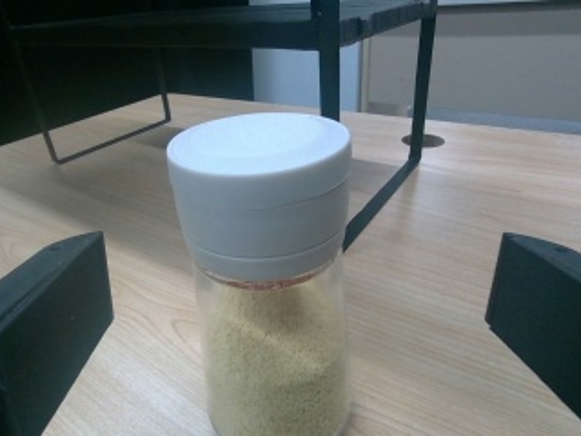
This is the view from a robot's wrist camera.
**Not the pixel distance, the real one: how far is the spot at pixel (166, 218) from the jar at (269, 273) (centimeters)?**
Somewhere around 27.5 centimeters.

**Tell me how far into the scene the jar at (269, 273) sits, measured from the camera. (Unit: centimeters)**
Depth: 12.1 centimeters.

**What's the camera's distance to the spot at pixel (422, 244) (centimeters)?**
It's roughly 32.6 centimeters from the lens.

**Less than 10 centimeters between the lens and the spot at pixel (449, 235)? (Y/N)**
N.

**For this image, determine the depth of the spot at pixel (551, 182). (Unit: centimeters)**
Approximately 41.7 centimeters.

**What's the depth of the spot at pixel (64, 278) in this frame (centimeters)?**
7.1 centimeters or so.

